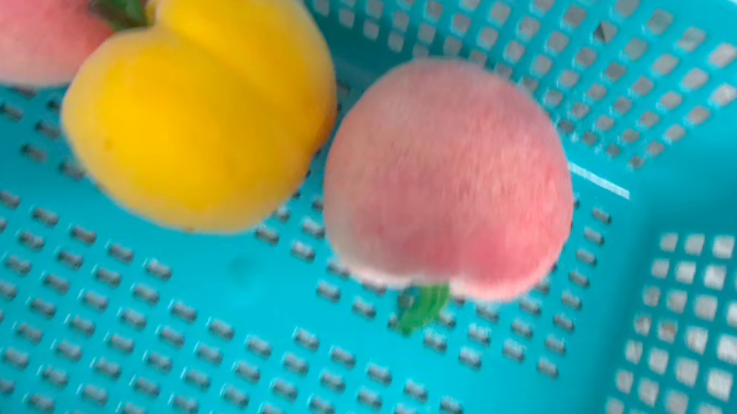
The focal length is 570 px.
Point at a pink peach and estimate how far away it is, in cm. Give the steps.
Position in the image: (444, 173)
Endpoints: (328, 156), (572, 198)
Apparent span = sqrt((572 - 328)^2 + (198 - 156)^2) = 248 px
Actual span ≈ 7.5 cm
Distance from the camera = focal length * actual span / apparent span = 570 * 7.5 / 248 = 17.2 cm
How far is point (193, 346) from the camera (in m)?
0.209
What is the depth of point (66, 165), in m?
0.217
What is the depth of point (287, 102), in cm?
17.1
